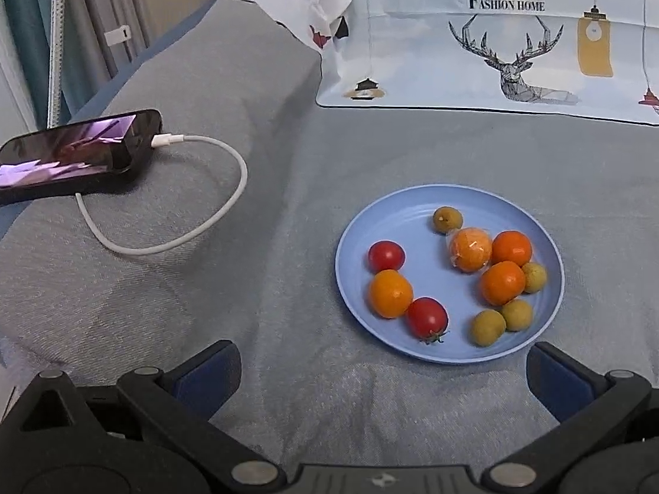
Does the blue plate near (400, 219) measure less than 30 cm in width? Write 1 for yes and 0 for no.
1
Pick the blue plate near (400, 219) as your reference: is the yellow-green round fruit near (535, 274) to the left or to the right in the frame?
right
